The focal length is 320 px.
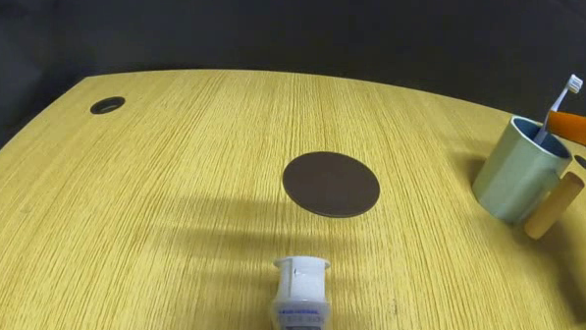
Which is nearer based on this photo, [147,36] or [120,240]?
[120,240]

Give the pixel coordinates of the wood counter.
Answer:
(85, 269)

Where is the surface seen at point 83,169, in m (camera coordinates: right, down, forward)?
(-0.279, -0.007, 0.355)

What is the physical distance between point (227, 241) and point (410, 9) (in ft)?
1.657

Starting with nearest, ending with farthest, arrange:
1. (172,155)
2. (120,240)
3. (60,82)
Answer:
(120,240) < (172,155) < (60,82)

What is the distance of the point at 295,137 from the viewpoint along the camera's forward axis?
0.427 meters

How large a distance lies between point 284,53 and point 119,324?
511 mm

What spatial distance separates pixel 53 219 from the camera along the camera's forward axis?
28.3 cm

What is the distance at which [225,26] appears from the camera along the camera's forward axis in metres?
0.486

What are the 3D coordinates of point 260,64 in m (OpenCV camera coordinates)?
(-0.059, -0.210, 0.545)

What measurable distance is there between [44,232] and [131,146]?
0.176 meters

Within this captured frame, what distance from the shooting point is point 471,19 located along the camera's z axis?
17.36 inches

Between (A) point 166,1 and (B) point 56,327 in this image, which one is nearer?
(B) point 56,327

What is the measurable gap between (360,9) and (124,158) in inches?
17.39

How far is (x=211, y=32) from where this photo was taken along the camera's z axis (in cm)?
49.5

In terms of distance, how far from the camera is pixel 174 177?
0.351 metres

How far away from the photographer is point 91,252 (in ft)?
0.833

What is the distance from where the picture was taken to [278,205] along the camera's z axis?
322 mm

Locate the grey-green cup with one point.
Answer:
(520, 169)
